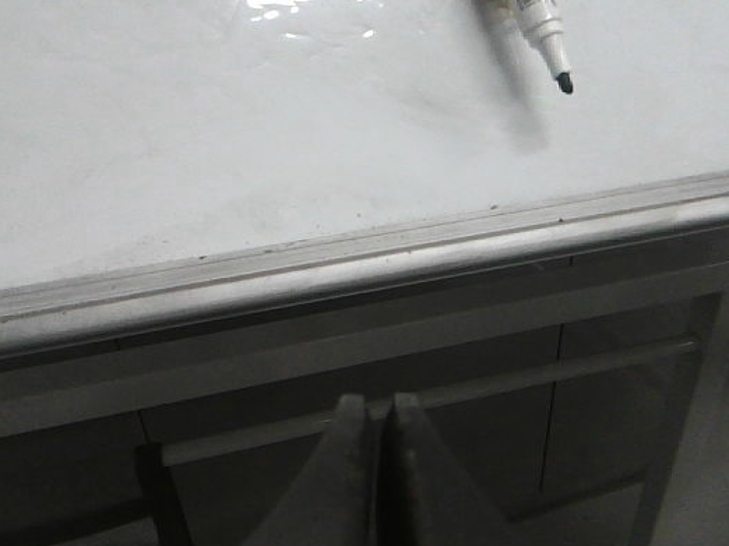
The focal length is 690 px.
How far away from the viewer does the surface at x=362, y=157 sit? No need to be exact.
0.25 m
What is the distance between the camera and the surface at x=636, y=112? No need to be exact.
0.27 m
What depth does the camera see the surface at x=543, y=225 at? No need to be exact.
0.26 m
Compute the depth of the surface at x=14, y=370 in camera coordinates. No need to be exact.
0.22 m
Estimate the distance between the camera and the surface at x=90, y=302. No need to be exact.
0.23 m
